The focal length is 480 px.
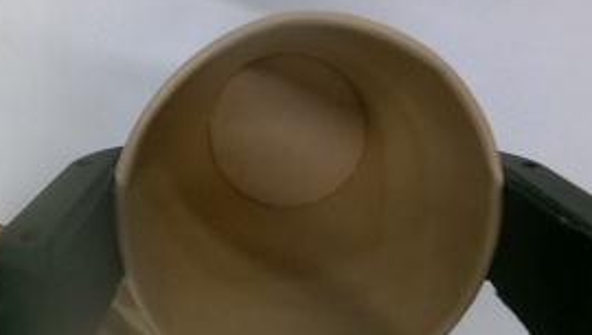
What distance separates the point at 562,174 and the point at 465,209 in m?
0.28

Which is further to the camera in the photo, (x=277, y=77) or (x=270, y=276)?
(x=277, y=77)

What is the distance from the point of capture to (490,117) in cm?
32.2

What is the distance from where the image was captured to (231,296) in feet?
0.39

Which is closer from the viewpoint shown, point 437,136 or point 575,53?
point 437,136

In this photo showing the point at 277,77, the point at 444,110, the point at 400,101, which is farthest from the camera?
the point at 277,77

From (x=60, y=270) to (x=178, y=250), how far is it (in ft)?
0.16

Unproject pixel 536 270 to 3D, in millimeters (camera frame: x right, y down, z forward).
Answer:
(41, 18, 86)

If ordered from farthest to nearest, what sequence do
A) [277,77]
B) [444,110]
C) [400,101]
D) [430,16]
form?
[430,16] > [277,77] > [400,101] > [444,110]

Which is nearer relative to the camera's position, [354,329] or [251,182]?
[354,329]

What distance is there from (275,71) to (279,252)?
0.06 meters

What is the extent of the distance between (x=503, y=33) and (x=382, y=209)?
8.22 inches

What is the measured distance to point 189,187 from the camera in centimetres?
14.7

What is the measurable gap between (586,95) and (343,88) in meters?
0.23

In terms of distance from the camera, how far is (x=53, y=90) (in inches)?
11.90

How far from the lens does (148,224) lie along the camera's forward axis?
9.6 centimetres

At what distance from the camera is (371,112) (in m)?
0.17

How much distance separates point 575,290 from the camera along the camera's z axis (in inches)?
3.04

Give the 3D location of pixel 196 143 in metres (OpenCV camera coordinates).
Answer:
(-0.034, -0.008, 0.161)

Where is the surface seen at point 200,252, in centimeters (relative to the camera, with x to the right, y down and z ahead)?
(-2.6, 2.3, 12.7)

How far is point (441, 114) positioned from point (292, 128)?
0.281 feet

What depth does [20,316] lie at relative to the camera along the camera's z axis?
0.215 feet

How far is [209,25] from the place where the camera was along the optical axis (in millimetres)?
296
